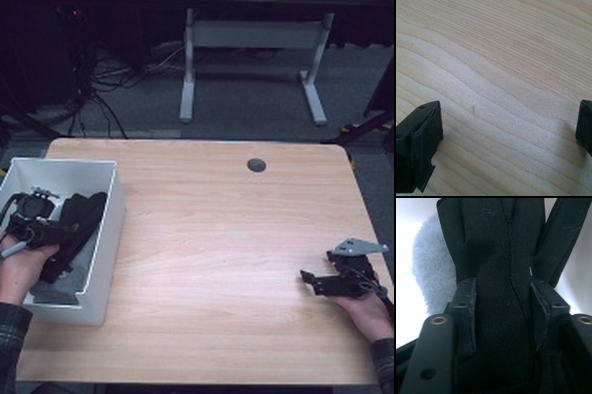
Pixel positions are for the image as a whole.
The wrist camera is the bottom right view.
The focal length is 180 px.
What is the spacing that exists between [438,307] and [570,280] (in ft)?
0.475

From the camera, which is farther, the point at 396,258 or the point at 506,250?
the point at 396,258

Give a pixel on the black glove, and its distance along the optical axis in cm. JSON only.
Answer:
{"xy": [501, 247], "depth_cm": 11.1}

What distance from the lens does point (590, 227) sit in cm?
21.5

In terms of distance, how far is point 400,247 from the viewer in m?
0.184

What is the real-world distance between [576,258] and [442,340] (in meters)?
0.189

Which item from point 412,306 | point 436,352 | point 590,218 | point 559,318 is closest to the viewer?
point 436,352

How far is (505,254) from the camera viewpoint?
0.110 m

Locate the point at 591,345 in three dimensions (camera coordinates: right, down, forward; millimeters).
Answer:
(33, 17, 61)

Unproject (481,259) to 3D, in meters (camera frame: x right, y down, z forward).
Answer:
(-0.008, -0.024, 0.116)

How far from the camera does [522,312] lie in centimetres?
10.1

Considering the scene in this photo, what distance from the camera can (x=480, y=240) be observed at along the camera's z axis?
113 mm

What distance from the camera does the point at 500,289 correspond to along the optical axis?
0.105 metres

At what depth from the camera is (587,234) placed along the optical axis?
21.3 cm

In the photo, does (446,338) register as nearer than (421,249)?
Yes

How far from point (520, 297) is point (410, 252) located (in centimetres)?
14.0

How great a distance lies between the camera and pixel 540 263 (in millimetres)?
126

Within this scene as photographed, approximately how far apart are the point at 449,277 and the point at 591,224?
18.1 cm
